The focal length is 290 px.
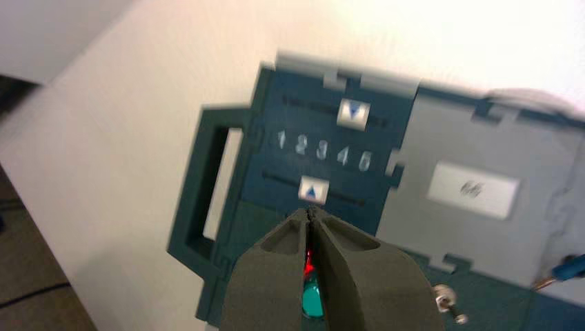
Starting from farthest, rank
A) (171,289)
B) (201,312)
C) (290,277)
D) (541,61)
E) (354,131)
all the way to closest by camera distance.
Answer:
1. (171,289)
2. (541,61)
3. (201,312)
4. (354,131)
5. (290,277)

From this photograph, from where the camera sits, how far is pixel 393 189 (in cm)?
19.7

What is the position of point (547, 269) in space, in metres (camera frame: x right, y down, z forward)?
(0.159, 0.066, 0.180)

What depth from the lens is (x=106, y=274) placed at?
34.0 centimetres

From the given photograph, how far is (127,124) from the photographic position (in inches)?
13.18

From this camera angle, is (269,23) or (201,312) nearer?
(201,312)

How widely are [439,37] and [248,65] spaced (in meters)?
0.189

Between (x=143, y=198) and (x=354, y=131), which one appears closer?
(x=354, y=131)

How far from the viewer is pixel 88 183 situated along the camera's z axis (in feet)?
1.133

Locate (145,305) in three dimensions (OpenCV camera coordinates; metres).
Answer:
(-0.164, 0.160, 0.329)

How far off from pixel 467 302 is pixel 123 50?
406 mm

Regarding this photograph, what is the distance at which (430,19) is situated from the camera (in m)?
0.278

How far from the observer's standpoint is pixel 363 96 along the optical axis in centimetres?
20.0

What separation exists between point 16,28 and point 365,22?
1.117 ft

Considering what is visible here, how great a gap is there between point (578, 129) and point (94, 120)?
1.446 feet

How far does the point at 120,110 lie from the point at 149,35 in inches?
3.62

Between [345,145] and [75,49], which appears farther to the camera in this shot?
[75,49]

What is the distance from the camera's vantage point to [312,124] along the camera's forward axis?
0.206m

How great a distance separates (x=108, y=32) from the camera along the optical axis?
1.118 feet

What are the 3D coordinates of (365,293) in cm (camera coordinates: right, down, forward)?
(1.8, 3.1, 7.0)

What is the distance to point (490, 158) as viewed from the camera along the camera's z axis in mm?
186

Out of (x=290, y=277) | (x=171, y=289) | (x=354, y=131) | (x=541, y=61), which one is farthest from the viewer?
(x=171, y=289)

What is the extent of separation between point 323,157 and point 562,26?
25.3cm
